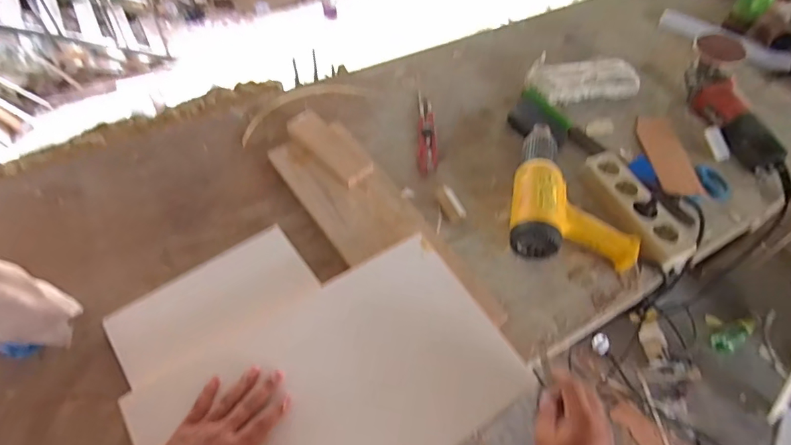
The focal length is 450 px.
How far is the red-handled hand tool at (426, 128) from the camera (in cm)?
77.5
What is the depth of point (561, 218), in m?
0.66
